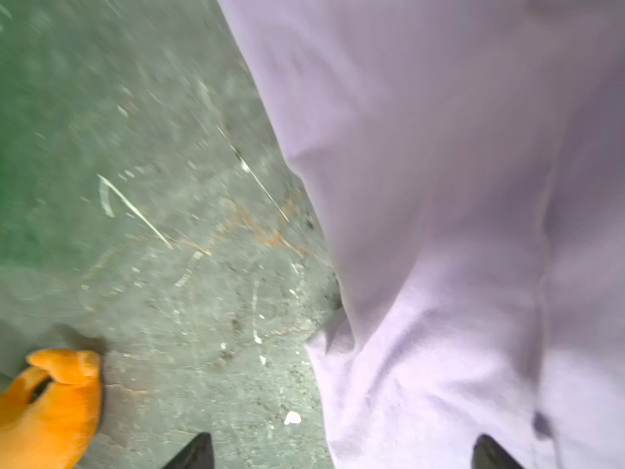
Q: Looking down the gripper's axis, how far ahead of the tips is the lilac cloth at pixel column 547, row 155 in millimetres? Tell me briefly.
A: Around 61 mm to go.
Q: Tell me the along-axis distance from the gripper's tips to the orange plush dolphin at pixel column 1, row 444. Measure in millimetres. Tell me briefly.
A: Around 92 mm to go.
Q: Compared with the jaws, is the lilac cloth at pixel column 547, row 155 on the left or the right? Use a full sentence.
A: For the lilac cloth at pixel column 547, row 155, it's right.
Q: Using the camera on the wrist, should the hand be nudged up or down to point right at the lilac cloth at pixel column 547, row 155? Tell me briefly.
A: Up in the wrist-cam view.
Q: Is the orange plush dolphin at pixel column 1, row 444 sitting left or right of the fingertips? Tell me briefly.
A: The orange plush dolphin at pixel column 1, row 444? left.
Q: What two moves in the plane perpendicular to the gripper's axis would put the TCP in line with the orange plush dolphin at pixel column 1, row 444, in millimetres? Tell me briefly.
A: Move 253 mm to the left and 124 mm down.
